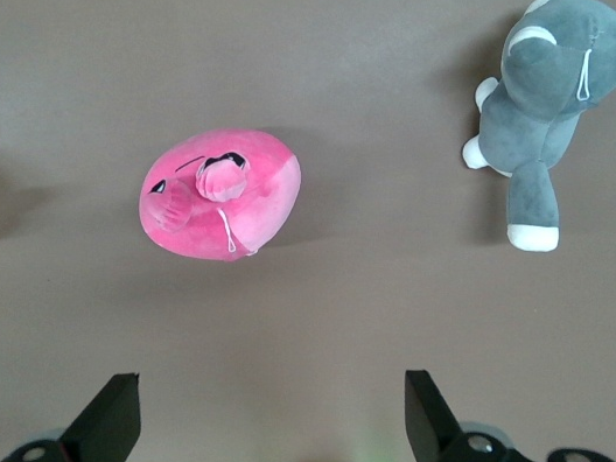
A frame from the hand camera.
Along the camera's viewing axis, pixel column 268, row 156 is forty-eight centimetres out.
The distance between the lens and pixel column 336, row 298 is sixty-three centimetres.
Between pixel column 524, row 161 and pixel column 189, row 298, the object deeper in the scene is pixel column 189, row 298.
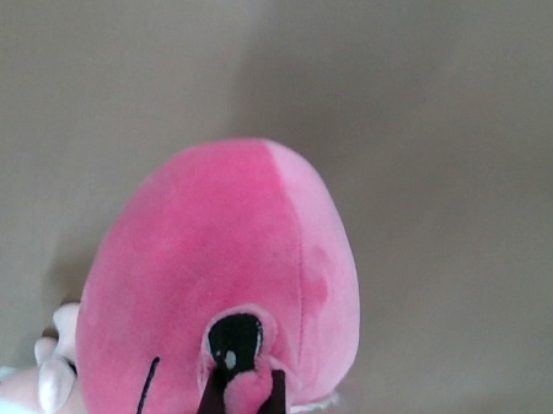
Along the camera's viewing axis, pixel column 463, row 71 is forty-three centimetres out.
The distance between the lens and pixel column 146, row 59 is forty-one centimetres.
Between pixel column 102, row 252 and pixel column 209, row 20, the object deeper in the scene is pixel column 209, row 20.
